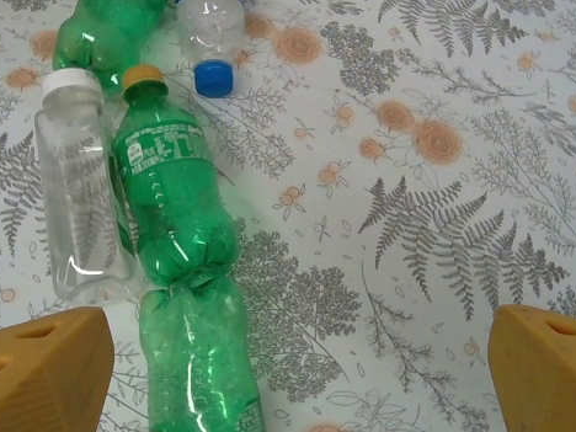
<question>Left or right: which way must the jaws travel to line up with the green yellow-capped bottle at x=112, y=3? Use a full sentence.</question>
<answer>In this image, the green yellow-capped bottle at x=112, y=3 sits on the gripper's left.</answer>
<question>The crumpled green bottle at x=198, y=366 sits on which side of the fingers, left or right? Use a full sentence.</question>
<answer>The crumpled green bottle at x=198, y=366 lies to the gripper's left.</answer>
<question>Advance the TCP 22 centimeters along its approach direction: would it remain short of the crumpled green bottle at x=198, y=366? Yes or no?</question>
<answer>No</answer>
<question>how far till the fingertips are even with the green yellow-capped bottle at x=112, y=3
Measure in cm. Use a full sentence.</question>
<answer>The green yellow-capped bottle at x=112, y=3 lies ahead of the gripper tips, along the gripper axis, by 30.9 centimeters.</answer>
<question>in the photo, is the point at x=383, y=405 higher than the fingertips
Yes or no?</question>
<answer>No.</answer>
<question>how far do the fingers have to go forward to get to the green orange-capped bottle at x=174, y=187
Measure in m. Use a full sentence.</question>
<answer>In the gripper's forward direction, the gap from the tips to the green orange-capped bottle at x=174, y=187 measures 0.191 meters.</answer>
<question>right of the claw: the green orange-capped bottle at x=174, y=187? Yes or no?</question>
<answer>No</answer>
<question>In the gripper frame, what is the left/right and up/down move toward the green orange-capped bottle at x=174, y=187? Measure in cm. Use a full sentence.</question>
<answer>The sideways and vertical offset from the gripper's axis to the green orange-capped bottle at x=174, y=187 is 7.7 centimeters left and 7.9 centimeters down.</answer>
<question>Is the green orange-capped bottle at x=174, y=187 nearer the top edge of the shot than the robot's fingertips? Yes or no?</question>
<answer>Yes.</answer>
